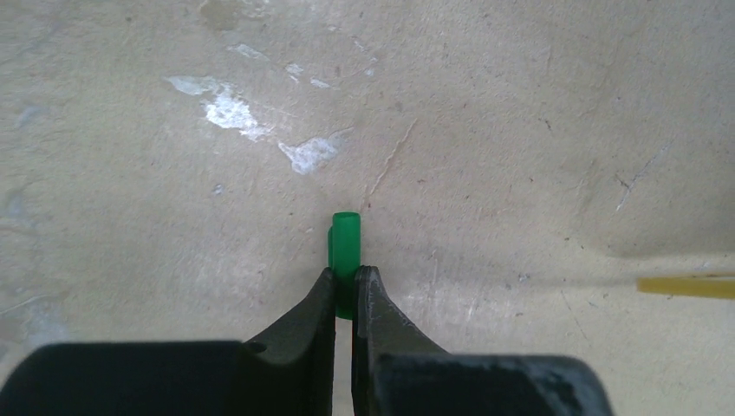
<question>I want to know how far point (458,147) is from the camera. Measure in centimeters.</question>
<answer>about 15.8 centimeters</answer>
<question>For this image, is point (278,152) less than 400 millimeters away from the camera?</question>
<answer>yes</answer>
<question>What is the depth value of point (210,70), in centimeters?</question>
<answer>about 14.4 centimeters</answer>
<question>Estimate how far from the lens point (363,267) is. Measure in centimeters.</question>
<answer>about 15.1 centimeters</answer>
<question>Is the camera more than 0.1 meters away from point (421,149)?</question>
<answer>yes</answer>
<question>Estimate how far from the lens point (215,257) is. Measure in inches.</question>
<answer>about 6.2 inches</answer>
